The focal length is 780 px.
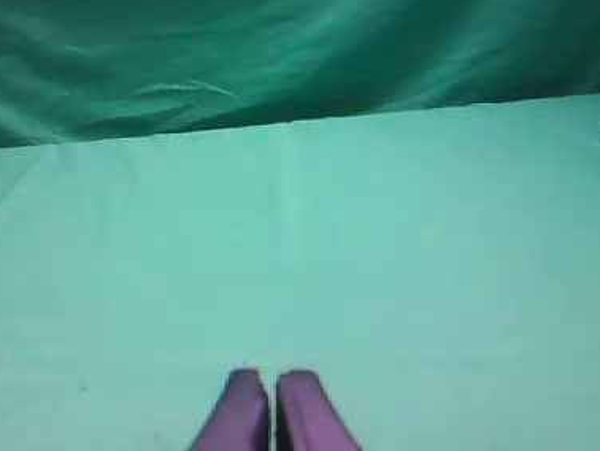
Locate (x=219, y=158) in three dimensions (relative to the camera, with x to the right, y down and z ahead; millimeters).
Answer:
(-68, -57, 655)

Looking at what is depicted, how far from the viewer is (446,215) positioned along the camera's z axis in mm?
525

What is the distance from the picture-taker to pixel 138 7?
2.293ft

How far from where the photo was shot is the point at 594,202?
517 millimetres

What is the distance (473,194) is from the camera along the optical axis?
54.5 cm

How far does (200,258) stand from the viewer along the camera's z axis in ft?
1.685

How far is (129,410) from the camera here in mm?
390

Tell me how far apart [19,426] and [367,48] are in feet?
1.480

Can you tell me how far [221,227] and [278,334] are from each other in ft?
0.448

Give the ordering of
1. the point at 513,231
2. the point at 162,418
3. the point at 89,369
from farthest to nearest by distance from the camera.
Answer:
the point at 513,231 → the point at 89,369 → the point at 162,418

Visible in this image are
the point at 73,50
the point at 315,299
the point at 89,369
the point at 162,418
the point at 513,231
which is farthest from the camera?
the point at 73,50

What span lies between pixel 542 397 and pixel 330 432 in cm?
29.8

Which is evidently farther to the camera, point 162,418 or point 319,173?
point 319,173

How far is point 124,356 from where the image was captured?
430mm

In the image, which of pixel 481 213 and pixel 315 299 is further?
pixel 481 213

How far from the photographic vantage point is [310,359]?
0.409m

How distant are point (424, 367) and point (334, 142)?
29.6 centimetres

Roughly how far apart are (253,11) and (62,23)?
18.1 cm

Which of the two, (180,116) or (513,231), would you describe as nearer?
(513,231)

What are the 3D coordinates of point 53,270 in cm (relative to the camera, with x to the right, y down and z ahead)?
(-16.6, 3.0, 52.2)

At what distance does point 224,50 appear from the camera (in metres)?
0.712

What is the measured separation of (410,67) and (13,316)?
1.357ft

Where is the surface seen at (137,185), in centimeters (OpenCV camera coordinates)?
(-13.3, -3.3, 62.9)
